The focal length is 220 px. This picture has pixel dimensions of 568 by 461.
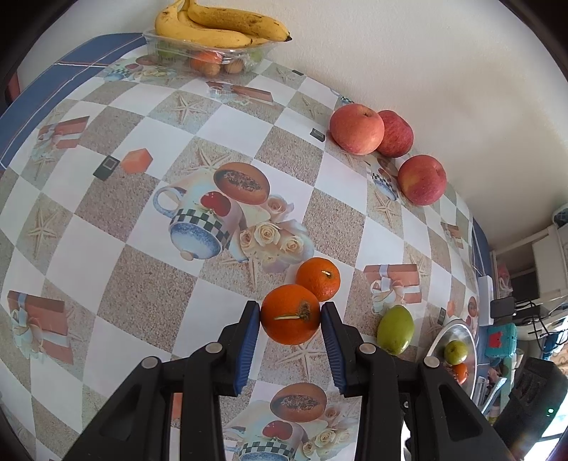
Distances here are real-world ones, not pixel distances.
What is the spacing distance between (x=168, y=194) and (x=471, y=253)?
54.9cm

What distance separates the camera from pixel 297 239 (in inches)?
7.46

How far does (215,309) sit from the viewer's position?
0.15m

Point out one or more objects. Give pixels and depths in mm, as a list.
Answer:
- table (432,253): 262 mm

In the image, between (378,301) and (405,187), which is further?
(405,187)

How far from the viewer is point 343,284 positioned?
196 millimetres

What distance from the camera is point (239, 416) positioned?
12.7 centimetres

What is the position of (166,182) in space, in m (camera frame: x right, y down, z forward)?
(-0.101, -0.056, 0.155)

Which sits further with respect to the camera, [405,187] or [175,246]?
[405,187]

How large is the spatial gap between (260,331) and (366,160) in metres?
0.26

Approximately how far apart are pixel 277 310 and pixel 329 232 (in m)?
0.12

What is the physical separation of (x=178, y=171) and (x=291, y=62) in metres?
0.29

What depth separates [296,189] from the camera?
20.1 centimetres

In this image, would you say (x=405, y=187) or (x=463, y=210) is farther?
(x=463, y=210)

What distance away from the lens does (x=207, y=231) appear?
0.16 meters

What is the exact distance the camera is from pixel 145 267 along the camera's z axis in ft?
0.44

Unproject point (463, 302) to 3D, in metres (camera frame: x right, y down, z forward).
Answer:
(0.298, 0.090, 0.275)

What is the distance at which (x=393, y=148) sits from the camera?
269 mm
